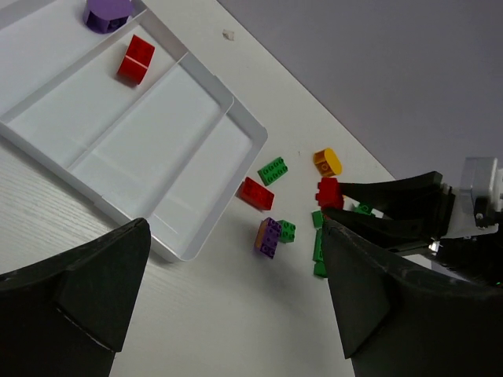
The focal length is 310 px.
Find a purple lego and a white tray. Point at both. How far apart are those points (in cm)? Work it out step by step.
Purple lego: pixel (105, 16), depth ≈ 40.1 cm
White tray: pixel (161, 151), depth ≈ 44.2 cm
Offset in the image plane ≈ 18.4 cm
Depth offset = 44.2 - 40.1 = 4.1 cm
Total distance = √(offset in the image plane² + depth offset²) = √(18.4² + 4.1²) = 18.9 cm
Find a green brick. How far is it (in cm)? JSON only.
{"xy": [273, 170], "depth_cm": 56.3}
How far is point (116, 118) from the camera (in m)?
0.412
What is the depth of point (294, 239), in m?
0.571
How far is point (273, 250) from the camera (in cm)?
50.4
